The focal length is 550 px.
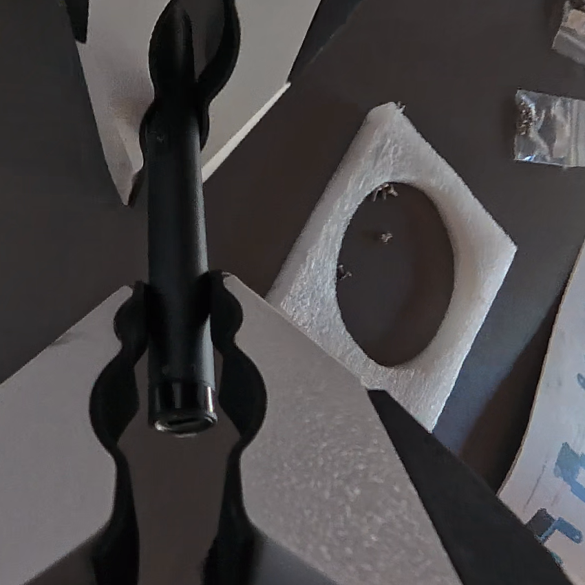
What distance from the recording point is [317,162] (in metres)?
0.271

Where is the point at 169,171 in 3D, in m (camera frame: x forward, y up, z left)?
(0.159, 0.035, 0.036)

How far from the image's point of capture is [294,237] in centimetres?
26.2

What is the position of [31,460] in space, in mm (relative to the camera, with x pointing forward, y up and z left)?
(75, -25, 39)

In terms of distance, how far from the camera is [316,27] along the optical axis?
172mm

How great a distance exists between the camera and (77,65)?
20.3 centimetres

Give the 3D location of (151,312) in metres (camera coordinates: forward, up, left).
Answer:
(0.138, -0.005, 0.037)

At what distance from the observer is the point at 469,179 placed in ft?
1.094

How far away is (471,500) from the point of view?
8.0 centimetres

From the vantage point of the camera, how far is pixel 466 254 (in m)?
0.318

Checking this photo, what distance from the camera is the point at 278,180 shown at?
257 mm

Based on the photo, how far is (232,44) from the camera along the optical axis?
0.564 feet
